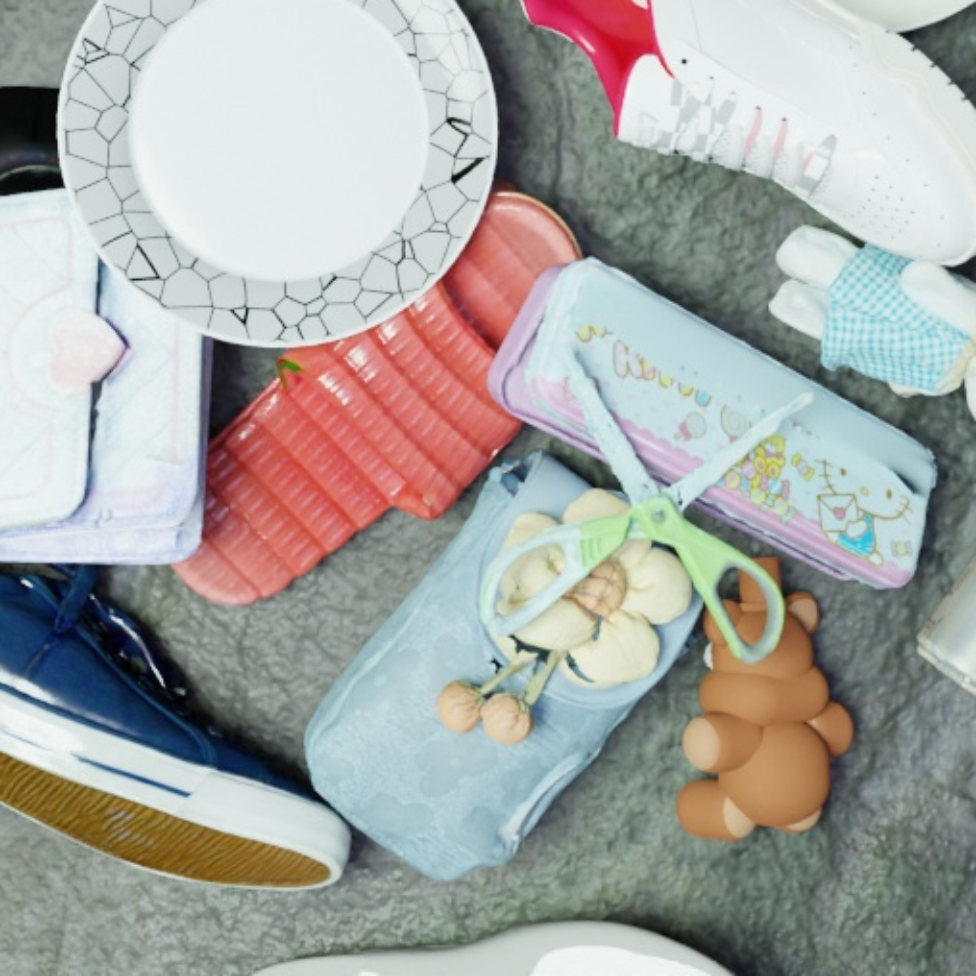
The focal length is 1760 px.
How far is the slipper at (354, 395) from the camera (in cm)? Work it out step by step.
Opposite edges: (174, 567), (580, 252)
True size parallel to the image plane ≈ 23.4 cm
Apparent size = √((580 − 174)² + (567 − 252)²) = 514 px
Depth = focal length × true size ÷ apparent size = 1760 × 23.4 ÷ 514 = 80.1 cm
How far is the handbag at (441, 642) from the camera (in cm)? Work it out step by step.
Opposite edges: (585, 479), (322, 796)
True size parallel to the image plane ≈ 18.4 cm
Apparent size = √((585 − 322)² + (796 − 479)²) = 412 px
Depth = focal length × true size ÷ apparent size = 1760 × 18.4 ÷ 412 = 78.6 cm
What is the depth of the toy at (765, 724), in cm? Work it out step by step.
Opposite edges: (794, 592), (745, 837)
True size parallel to the image plane ≈ 11.7 cm
Apparent size = √((794 − 745)² + (837 − 592)²) = 250 px
Depth = focal length × true size ÷ apparent size = 1760 × 11.7 ÷ 250 = 82.4 cm
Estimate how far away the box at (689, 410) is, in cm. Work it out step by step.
Opposite edges: (516, 317), (926, 523)
True size parallel to the image plane ≈ 20.5 cm
Apparent size = √((926 − 516)² + (523 − 317)²) = 459 px
Depth = focal length × true size ÷ apparent size = 1760 × 20.5 ÷ 459 = 78.6 cm
